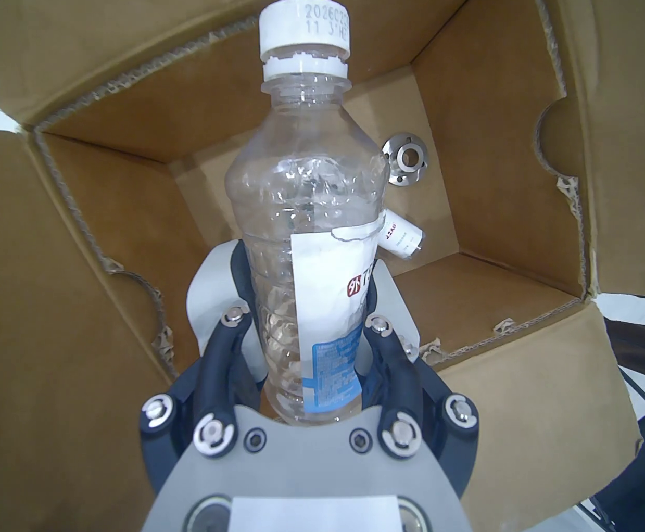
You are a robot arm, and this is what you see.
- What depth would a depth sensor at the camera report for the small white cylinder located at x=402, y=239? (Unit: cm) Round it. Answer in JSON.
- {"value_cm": 27}
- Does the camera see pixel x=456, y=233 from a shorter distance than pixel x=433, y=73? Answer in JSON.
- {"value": false}
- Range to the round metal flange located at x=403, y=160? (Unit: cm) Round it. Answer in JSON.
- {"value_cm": 27}
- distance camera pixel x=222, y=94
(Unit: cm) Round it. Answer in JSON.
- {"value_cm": 17}
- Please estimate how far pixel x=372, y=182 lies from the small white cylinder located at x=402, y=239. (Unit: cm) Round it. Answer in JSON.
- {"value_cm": 19}
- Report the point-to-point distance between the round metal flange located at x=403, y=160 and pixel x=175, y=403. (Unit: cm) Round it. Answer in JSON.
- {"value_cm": 29}
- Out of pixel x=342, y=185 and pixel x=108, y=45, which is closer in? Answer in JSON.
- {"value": "pixel x=342, y=185"}
